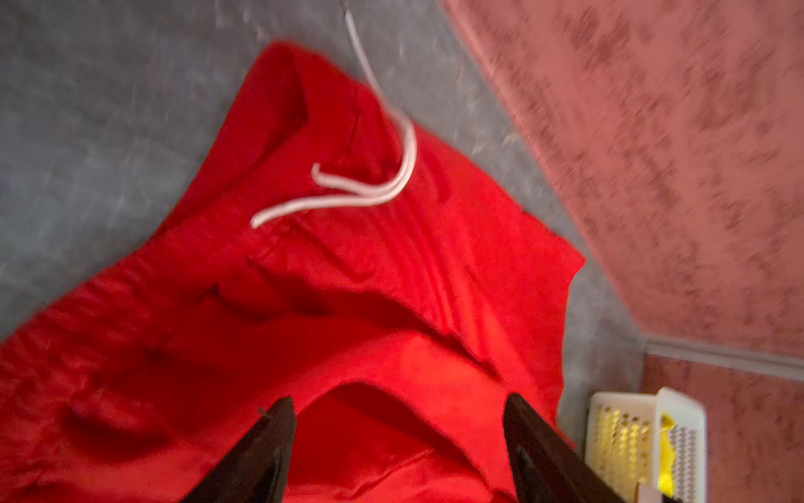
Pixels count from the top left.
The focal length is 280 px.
In this image, the waistband seen at (100, 291) sits on the gripper's left.
Viewed through the wrist-mounted camera, the waistband seen at (100, 291) is displaced vertically from the gripper's boresight by 0.005 meters up.
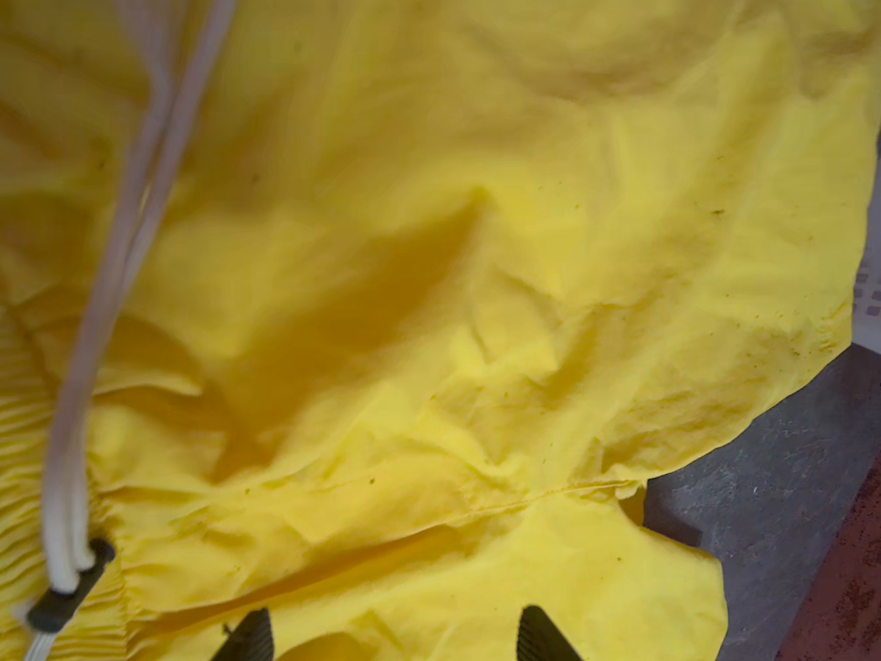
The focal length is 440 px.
In this image, the pale drawstring seen at (110, 275) sits on the gripper's left.
Viewed through the wrist-mounted camera, the pale drawstring seen at (110, 275) is displaced vertically from the gripper's boresight by 0.058 meters up.
